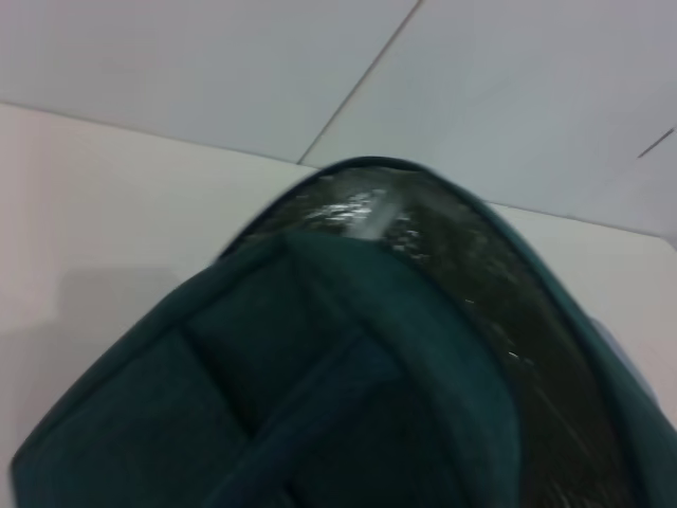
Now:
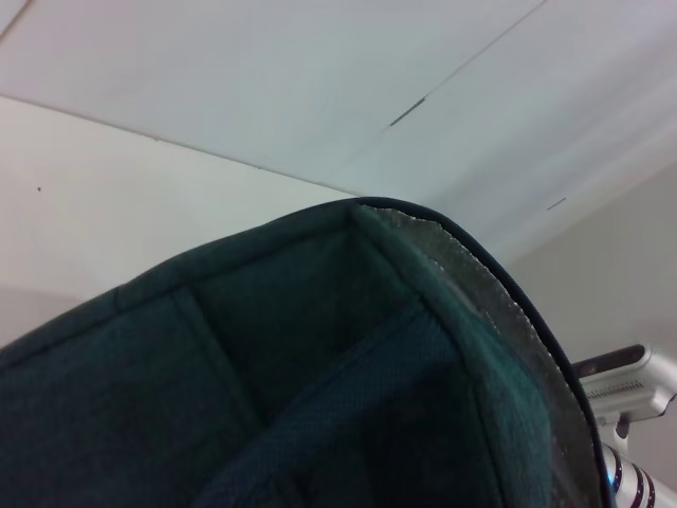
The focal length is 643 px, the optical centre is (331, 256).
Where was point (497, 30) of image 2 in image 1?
out of view
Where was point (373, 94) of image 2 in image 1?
[619, 132]
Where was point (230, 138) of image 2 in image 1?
[484, 183]
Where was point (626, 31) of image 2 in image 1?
out of view
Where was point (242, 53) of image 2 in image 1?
[496, 114]
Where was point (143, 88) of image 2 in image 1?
[417, 151]
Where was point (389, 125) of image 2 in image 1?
[638, 158]
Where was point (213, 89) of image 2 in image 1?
[471, 145]
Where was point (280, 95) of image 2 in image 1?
[529, 143]
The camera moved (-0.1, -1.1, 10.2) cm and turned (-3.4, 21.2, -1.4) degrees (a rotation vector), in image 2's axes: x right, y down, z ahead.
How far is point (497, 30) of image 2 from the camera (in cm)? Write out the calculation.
Match in image 1: out of view, so can't triangulate
Depth ≈ 56.3 cm
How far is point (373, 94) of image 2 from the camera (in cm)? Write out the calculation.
Match in image 1: (619, 132)
Lens distortion: small
Without the rotation = (619, 132) rotated by (3.4, -21.2, 1.4) degrees = (369, 108)
Shift in y = 108 − 94 = 14 px
Pixels from centre = 108 − 256 = -148 px
Depth = (focal length × move down − pixels from centre × move ahead) ÷ shift = (643 × (-1.1) − (-148) × 10.2) ÷ 14 = (-707.3 − (-1509.6)) ÷ 14 = 802.3 ÷ 14 = 57.3 cm
